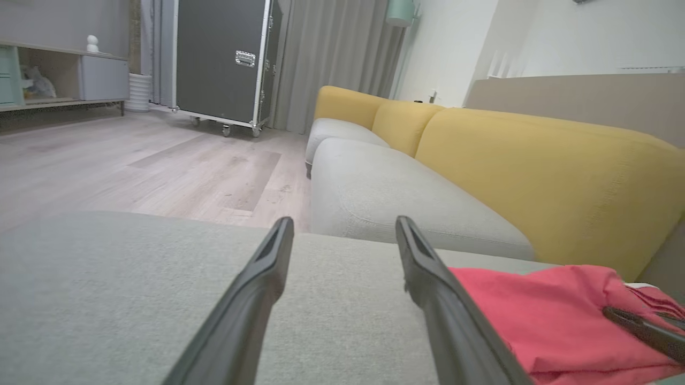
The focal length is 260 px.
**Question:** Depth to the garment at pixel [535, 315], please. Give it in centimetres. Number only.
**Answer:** 23.9

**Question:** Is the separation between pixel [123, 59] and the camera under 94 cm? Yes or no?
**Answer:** No

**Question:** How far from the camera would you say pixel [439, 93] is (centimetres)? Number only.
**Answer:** 211.0

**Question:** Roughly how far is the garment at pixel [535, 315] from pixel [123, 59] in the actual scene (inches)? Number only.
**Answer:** 117.4

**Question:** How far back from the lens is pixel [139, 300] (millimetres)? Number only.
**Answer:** 213

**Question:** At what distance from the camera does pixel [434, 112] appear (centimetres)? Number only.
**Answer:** 158.7

